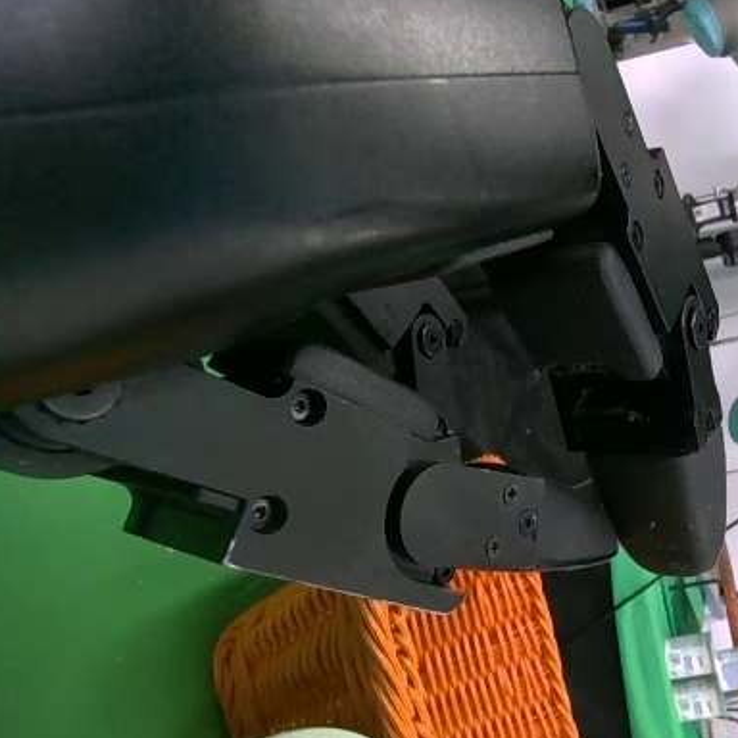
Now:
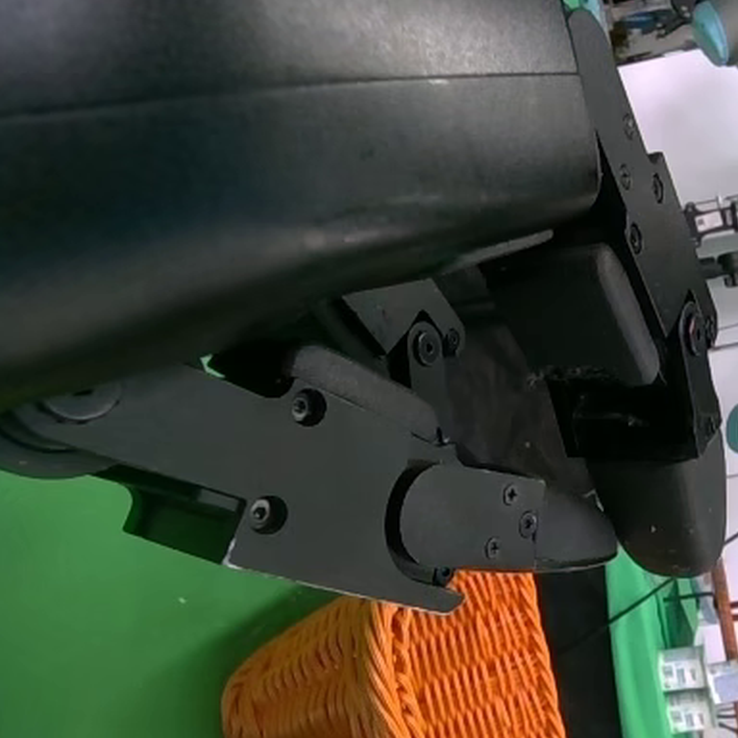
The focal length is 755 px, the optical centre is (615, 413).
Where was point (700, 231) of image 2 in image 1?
[698, 222]
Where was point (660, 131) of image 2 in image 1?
[658, 124]
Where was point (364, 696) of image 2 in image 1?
[358, 644]
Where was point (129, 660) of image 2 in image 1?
[116, 606]
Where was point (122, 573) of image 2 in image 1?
[107, 518]
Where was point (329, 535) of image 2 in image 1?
on the gripper
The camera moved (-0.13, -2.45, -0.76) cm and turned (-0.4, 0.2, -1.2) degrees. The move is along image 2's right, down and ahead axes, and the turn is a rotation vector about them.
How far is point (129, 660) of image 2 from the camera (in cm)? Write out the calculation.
Same point in image 1: (116, 606)
Lens distortion: too large to triangulate
Estimated depth: about 24.5 cm
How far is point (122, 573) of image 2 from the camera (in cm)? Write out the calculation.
Same point in image 1: (107, 518)
Lens distortion: too large to triangulate
Estimated depth: about 24.8 cm
